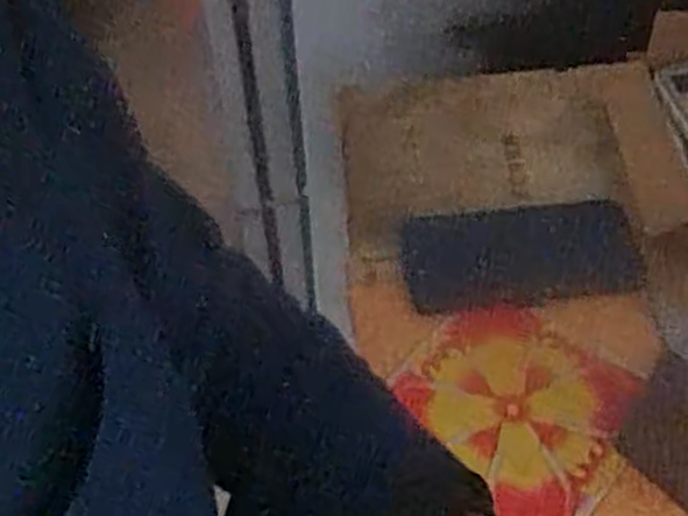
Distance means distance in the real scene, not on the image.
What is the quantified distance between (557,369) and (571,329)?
0.116 ft

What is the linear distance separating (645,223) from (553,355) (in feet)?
0.441

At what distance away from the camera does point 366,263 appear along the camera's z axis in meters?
0.642

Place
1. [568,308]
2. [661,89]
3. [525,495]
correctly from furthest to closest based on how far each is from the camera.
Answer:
[661,89], [568,308], [525,495]

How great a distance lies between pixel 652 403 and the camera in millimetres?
551

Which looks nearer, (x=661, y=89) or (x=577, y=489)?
(x=577, y=489)

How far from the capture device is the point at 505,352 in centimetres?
58.5

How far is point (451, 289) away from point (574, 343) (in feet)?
0.312

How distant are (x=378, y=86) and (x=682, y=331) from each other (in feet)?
1.326

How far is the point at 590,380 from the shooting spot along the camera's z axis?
568mm

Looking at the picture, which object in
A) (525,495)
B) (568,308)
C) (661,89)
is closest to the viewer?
(525,495)

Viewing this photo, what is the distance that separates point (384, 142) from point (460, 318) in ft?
0.623

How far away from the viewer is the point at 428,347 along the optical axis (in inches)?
23.28

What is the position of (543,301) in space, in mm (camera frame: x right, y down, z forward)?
(141, 30, 611)

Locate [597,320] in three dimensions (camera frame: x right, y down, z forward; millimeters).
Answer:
(176, 43, 595)

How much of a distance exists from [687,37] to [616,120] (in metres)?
0.086

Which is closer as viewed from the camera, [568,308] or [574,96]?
[568,308]

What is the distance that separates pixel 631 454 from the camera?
53.6 cm

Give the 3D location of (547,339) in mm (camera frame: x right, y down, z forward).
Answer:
(140, 56, 590)

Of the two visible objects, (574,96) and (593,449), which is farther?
(574,96)

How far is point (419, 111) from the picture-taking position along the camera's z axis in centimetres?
73.8

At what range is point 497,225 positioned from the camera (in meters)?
0.660

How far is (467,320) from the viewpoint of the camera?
0.604m
